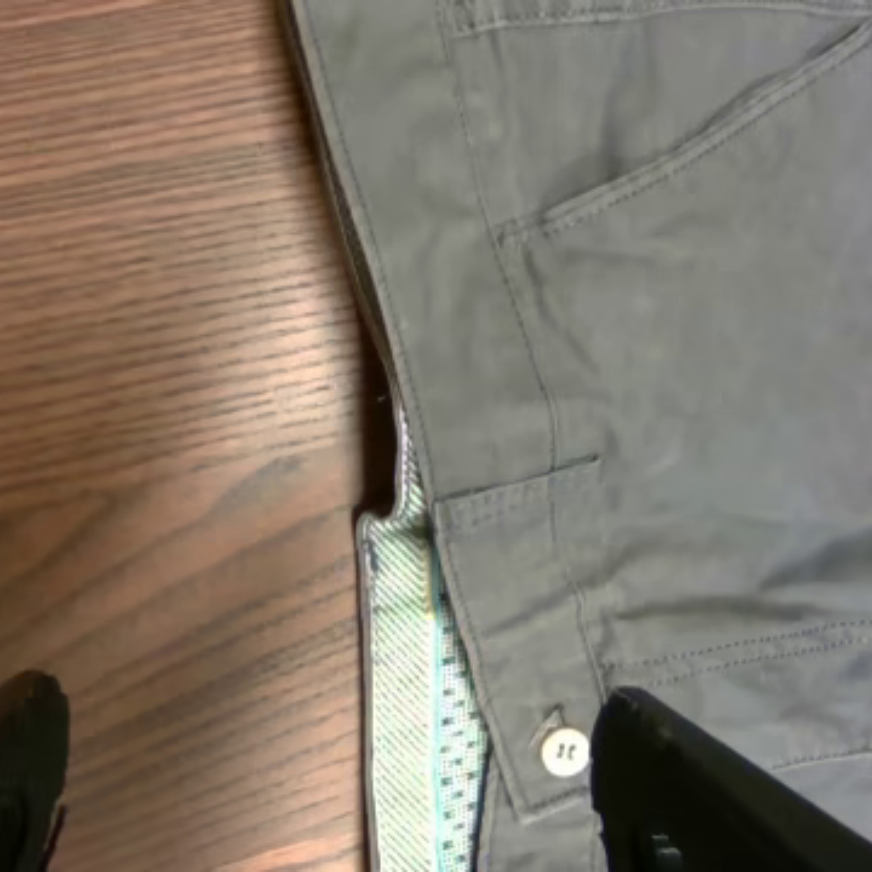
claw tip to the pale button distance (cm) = 18.4
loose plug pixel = not in this picture
